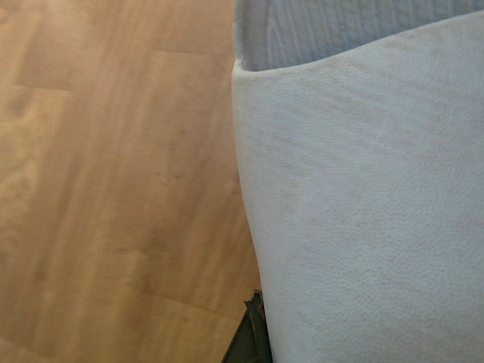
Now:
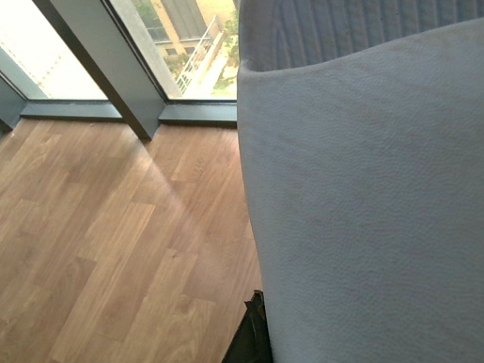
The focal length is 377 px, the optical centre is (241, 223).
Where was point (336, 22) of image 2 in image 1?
moved
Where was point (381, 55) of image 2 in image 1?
moved
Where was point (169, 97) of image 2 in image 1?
out of view
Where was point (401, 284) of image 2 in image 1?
moved
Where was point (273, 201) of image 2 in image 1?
moved
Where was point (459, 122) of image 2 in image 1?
moved
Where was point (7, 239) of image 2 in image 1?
out of view
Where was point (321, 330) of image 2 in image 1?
moved
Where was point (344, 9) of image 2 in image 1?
moved
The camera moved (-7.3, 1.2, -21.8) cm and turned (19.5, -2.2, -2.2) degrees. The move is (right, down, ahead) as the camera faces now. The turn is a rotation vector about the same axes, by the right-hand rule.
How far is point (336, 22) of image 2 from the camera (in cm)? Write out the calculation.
In image 1: it moved, so can't triangulate
Estimated depth ~ 9.1 cm
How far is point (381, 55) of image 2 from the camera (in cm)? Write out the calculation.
In image 1: it moved, so can't triangulate
Estimated depth ~ 7.3 cm
